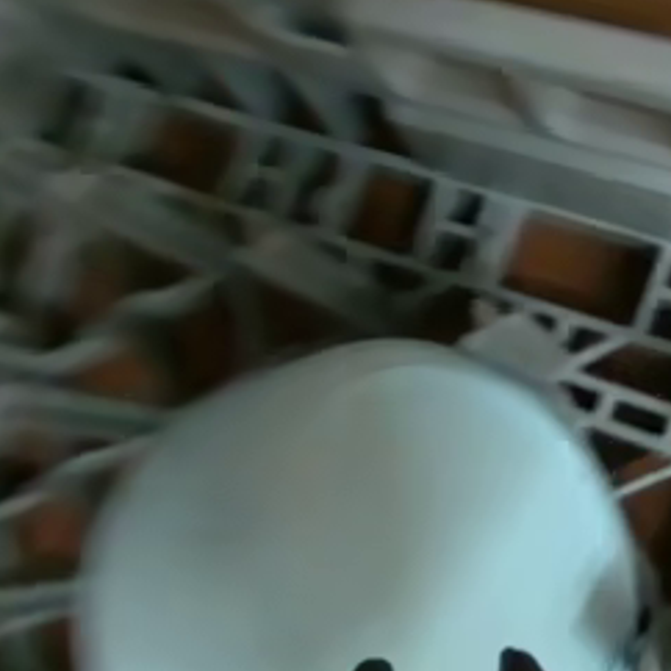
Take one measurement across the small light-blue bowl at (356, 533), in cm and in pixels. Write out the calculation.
True size: about 12.3 cm
Edge pixels: (79, 588), (638, 618)
Apparent size = sqrt((638 - 79)^2 + (618 - 588)^2) = 560 px
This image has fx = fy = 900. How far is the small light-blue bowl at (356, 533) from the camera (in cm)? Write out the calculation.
Depth = focal length * true size / apparent size = 900 * 12.3 / 560 = 19.8 cm
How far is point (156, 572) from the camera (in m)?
0.185
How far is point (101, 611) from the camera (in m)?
0.185
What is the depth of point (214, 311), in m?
0.291
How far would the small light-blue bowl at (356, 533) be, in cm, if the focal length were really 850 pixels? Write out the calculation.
Depth = focal length * true size / apparent size = 850 * 12.3 / 560 = 18.7 cm
